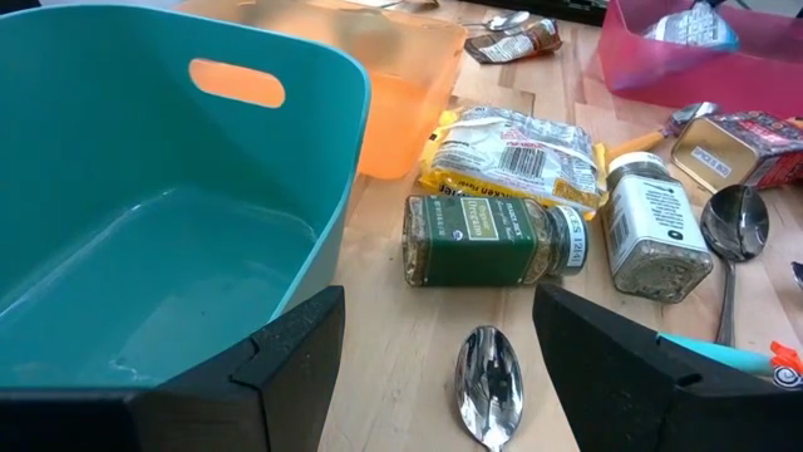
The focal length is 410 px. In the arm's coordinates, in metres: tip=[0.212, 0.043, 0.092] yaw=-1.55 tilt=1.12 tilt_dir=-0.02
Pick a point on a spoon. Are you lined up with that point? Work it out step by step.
Spoon: at (489, 391)
Where the gripper would land if lowered vertically: (408, 439)
Error right in the picture ≈ 0.039 m
Error up in the picture ≈ 0.019 m
Picture right, in the arm's axes = (cos(yaw), sin(yaw)) = (cos(-1.55), sin(-1.55)) = (0.021, -1.000)
Picture up, in the arm's axes = (-sin(yaw), cos(yaw)) = (1.000, 0.021)
Move = error right * picture right + error up * picture up = 0.039 * (0.021, -1.000) + 0.019 * (1.000, 0.021) = (0.020, -0.039) m
Target = tip + move = (0.212, 0.043) + (0.020, -0.039) = (0.232, 0.004) m
Distance to move = sqrt(0.020^2 + (-0.039)^2) = 0.044 m
Lined up (within 0.02 m)? 0.044 >= 0.02, so no
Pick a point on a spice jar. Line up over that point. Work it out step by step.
Spice jar: at (659, 256)
Where the gripper would land if lowered vertically: (408, 439)
Error right in the picture ≈ 0.147 m
Error up in the picture ≈ 0.094 m
Picture right, in the arm's axes = (cos(yaw), sin(yaw)) = (cos(-1.55), sin(-1.55)) = (0.021, -1.000)
Picture up, in the arm's axes = (-sin(yaw), cos(yaw)) = (1.000, 0.021)
Move = error right * picture right + error up * picture up = 0.147 * (0.021, -1.000) + 0.094 * (1.000, 0.021) = (0.097, -0.145) m
Target = tip + move = (0.212, 0.043) + (0.097, -0.145) = (0.309, -0.102) m
Distance to move = sqrt(0.097^2 + (-0.145)^2) = 0.174 m
Lined up already (within 0.02 m)? 0.174 >= 0.02, so no
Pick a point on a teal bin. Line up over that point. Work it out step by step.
Teal bin: at (173, 192)
Where the gripper would land if lowered vertically: (408, 439)
Error right in the picture ≈ -0.167 m
Error up in the picture ≈ 0.155 m
Picture right, in the arm's axes = (cos(yaw), sin(yaw)) = (cos(-1.55), sin(-1.55)) = (0.021, -1.000)
Picture up, in the arm's axes = (-sin(yaw), cos(yaw)) = (1.000, 0.021)
Move = error right * picture right + error up * picture up = -0.167 * (0.021, -1.000) + 0.155 * (1.000, 0.021) = (0.151, 0.170) m
Target = tip + move = (0.212, 0.043) + (0.151, 0.170) = (0.363, 0.213) m
Distance to move = sqrt(0.151^2 + 0.170^2) = 0.227 m
Lined up already (within 0.02 m)? 0.227 >= 0.02, so no
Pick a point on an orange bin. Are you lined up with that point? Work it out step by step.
Orange bin: at (405, 45)
Where the gripper would land if lowered vertically: (408, 439)
Error right in the picture ≈ -0.005 m
Error up in the picture ≈ 0.369 m
Picture right, in the arm's axes = (cos(yaw), sin(yaw)) = (cos(-1.55), sin(-1.55)) = (0.021, -1.000)
Picture up, in the arm's axes = (-sin(yaw), cos(yaw)) = (1.000, 0.021)
Move = error right * picture right + error up * picture up = -0.005 * (0.021, -1.000) + 0.369 * (1.000, 0.021) = (0.369, 0.013) m
Target = tip + move = (0.212, 0.043) + (0.369, 0.013) = (0.581, 0.056) m
Distance to move = sqrt(0.369^2 + 0.013^2) = 0.369 m
Lined up (within 0.02 m)? 0.369 >= 0.02, so no
